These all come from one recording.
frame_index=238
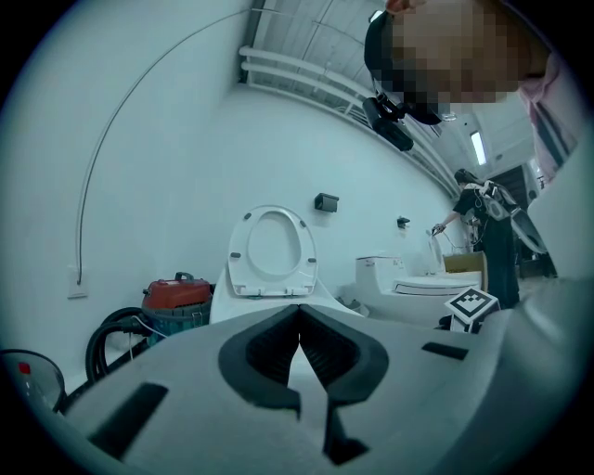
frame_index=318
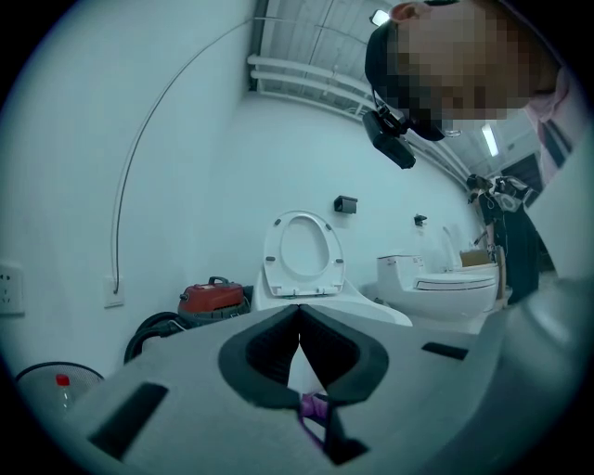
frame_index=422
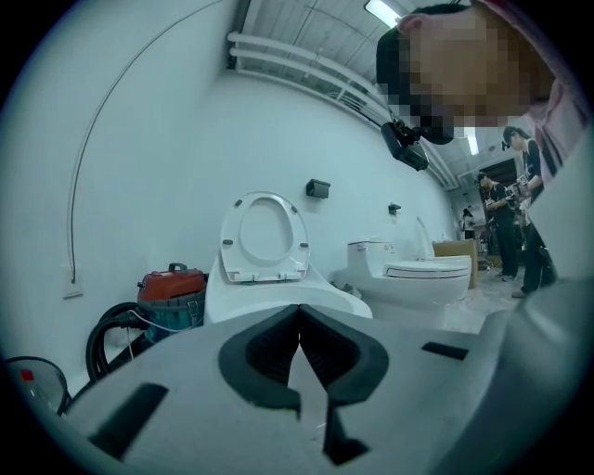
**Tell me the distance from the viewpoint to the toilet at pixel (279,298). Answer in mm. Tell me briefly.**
497 mm or so.

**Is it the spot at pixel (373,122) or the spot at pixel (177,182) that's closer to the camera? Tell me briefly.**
Closer: the spot at pixel (177,182)

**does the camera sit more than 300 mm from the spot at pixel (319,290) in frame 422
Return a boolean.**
True

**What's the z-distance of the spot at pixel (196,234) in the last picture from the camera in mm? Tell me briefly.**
764 mm.

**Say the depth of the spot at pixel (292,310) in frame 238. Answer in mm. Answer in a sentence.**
It's 97 mm away.

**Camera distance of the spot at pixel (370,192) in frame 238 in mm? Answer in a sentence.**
I'd estimate 1411 mm.

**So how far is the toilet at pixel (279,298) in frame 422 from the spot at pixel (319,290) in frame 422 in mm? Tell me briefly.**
approx 153 mm

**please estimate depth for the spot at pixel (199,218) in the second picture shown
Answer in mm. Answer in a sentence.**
The spot at pixel (199,218) in the second picture shown sits about 869 mm away.

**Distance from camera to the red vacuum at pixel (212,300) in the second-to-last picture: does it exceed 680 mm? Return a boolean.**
False

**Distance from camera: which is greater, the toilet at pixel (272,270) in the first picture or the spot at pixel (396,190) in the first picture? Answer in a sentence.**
The spot at pixel (396,190) in the first picture lies farther out.

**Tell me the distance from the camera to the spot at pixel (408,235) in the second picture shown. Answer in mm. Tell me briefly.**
Maybe 1324 mm.

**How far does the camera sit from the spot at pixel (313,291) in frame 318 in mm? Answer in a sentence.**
The depth is 556 mm.

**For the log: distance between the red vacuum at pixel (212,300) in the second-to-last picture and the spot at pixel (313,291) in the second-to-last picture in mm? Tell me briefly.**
Around 407 mm, point to point.

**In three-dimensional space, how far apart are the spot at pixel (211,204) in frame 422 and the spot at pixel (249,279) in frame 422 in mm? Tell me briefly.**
Straight line: 640 mm.

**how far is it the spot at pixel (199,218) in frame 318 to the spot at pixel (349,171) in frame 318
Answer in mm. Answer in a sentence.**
The distance is about 1387 mm.

